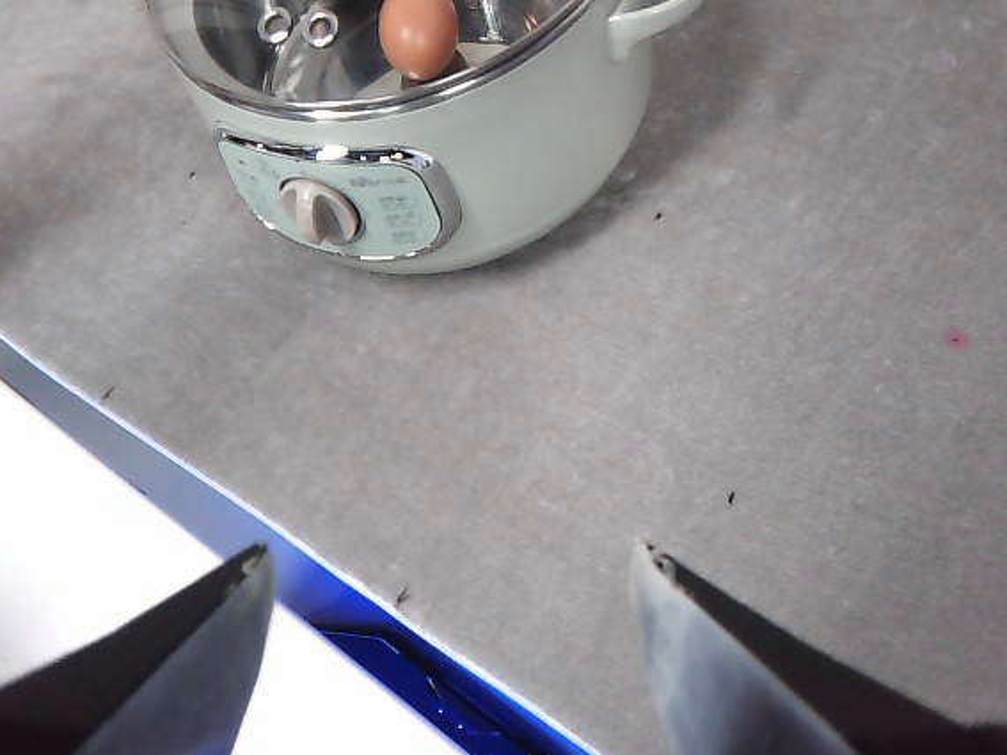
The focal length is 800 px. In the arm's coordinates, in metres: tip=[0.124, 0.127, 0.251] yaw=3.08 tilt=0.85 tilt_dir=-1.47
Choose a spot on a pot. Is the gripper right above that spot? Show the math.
Pot: at (388, 173)
Going straight down, the gripper lands at: (559, 717)
Error right in the image ≈ -0.059 m
Error up in the image ≈ 0.210 m
Image right, in the arm's axes = (cos(yaw), sin(yaw)) = (cos(3.08), sin(3.08)) = (-0.998, 0.062)
Image up, in the arm's axes = (-sin(yaw), cos(yaw)) = (-0.062, -0.998)
Move = error right × image right + error up × image up = -0.059 × (-0.998, 0.062) + 0.210 × (-0.062, -0.998) = (0.046, -0.213) m
Goal = tip + move = (0.124, 0.127) + (0.046, -0.213) = (0.170, -0.086) m
Length of the move = √(0.046² + (-0.213)²) = 0.218 m
Lined up (within 0.02 m)? 0.218 ≥ 0.02, so no
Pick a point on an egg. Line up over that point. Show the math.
Egg: at (420, 13)
Going straight down, the gripper lands at: (559, 717)
Error right in the image ≈ -0.053 m
Error up in the image ≈ 0.330 m
Image right, in the arm's axes = (cos(yaw), sin(yaw)) = (cos(3.08), sin(3.08)) = (-0.998, 0.062)
Image up, in the arm's axes = (-sin(yaw), cos(yaw)) = (-0.062, -0.998)
Move = error right × image right + error up × image up = -0.053 × (-0.998, 0.062) + 0.330 × (-0.062, -0.998) = (0.032, -0.333) m
Goal = tip + move = (0.124, 0.127) + (0.032, -0.333) = (0.156, -0.206) m
Length of the move = √(0.032² + (-0.333)²) = 0.335 m
Lined up before the move (within 0.02 m)? 0.335 ≥ 0.02, so no
